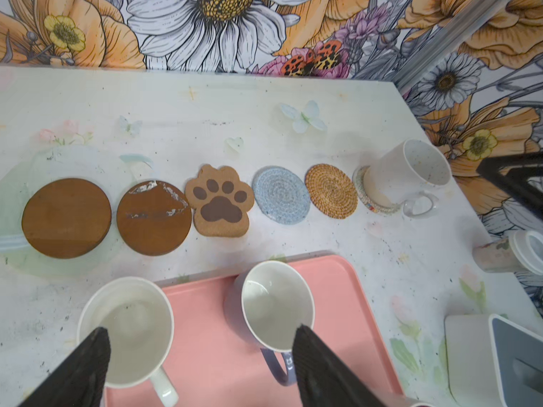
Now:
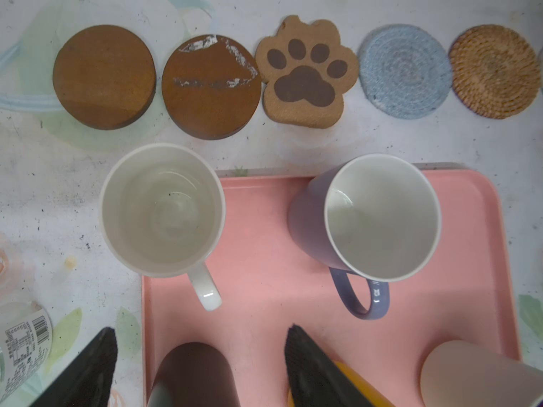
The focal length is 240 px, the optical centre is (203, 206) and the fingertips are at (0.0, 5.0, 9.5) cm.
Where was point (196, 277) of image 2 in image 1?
[155, 379]
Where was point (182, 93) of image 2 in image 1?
[133, 223]
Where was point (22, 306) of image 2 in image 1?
out of view
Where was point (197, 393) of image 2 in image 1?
out of view
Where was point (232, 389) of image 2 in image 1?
out of view
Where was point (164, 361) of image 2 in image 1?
out of view
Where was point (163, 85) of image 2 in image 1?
[117, 218]
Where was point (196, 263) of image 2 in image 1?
[156, 368]
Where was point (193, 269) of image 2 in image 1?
[153, 373]
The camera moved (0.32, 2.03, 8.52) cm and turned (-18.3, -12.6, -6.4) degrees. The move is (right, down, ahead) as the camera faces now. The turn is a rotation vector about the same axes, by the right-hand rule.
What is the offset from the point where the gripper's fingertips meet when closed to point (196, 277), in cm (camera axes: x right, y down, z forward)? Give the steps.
In image 1: (155, 379)
Lens distortion: small
With the camera's turn undone = (155, 379) rotated by (18.3, 12.6, 6.4) degrees = (200, 277)
Parallax in x = 200 - 196 = 4 px, too small to triangulate
Estimated depth ~ 16.1 cm
Right of the camera ~ -0.5 cm
Down from the camera ~ 4.5 cm
From the fingertips = (right, down, depth) - fingertips = (-0.5, 4.5, 16.1) - (0.0, 5.0, 9.5) = (-0.5, -0.5, 6.6) cm
Between the fingers? no
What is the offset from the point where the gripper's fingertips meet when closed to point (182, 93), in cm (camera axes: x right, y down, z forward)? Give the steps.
In image 1: (133, 223)
Lens distortion: small, but non-square pixels can throw off triangulation
Estimated depth ~ 26.2 cm
Right of the camera ~ -2.3 cm
Down from the camera ~ -11.6 cm
From the fingertips = (right, down, depth) - fingertips = (-2.3, -11.6, 26.2) - (0.0, 5.0, 9.5) = (-2.3, -16.6, 16.7) cm
Between the fingers? no
